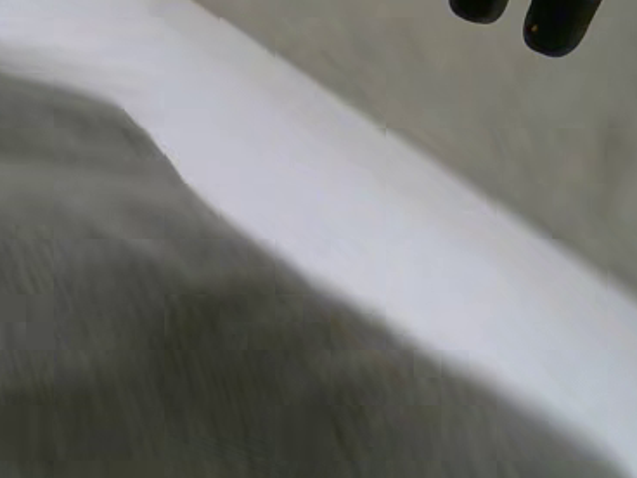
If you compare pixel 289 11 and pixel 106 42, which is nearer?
pixel 106 42

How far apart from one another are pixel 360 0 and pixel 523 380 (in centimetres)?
45.3

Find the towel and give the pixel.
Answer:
(154,471)

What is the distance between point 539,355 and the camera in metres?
0.514

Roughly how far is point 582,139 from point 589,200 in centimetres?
5.6

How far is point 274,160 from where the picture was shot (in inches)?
22.81

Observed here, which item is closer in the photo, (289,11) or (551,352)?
(551,352)

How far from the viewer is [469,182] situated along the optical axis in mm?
695

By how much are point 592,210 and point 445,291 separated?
0.641 feet

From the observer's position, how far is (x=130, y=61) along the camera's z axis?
0.605 meters

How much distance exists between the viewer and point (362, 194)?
596mm

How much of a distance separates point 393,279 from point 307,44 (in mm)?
381

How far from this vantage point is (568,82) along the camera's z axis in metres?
0.636

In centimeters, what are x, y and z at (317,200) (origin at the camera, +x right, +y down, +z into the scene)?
(-0.1, -3.2, 55.9)

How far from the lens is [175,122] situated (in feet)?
1.828

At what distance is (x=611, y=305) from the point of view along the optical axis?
60.2 centimetres

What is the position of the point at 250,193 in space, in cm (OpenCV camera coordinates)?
(-5.4, -3.6, 52.9)

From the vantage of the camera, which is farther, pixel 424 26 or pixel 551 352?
pixel 424 26
